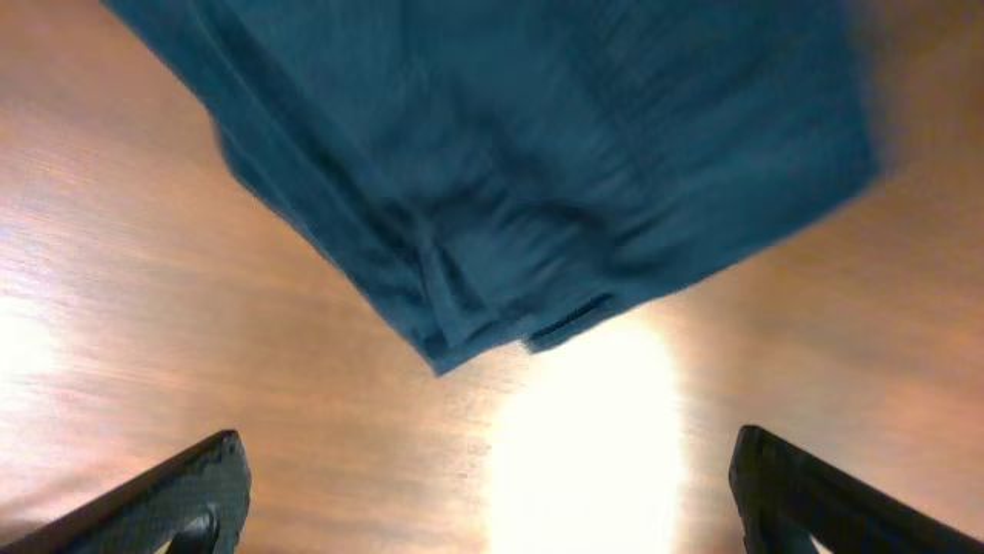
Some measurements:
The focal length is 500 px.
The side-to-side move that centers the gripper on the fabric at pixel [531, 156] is 1.7 cm to the right.
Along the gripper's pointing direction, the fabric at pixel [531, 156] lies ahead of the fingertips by 16.0 cm.
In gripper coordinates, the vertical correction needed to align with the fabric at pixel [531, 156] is 2.1 cm up.
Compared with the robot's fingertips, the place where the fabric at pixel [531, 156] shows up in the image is higher.
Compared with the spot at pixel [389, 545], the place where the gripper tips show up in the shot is higher.
